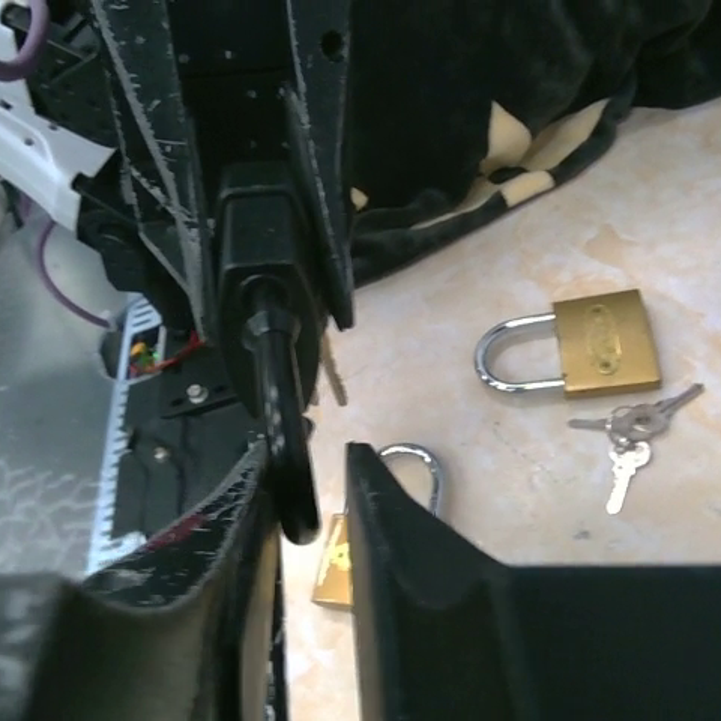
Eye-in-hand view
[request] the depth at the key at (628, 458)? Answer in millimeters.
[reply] 340
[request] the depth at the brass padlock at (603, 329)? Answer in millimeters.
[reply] 375
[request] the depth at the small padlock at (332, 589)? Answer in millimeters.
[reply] 345
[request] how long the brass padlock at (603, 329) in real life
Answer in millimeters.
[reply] 99
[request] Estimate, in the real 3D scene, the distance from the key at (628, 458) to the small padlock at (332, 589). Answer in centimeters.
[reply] 17.1
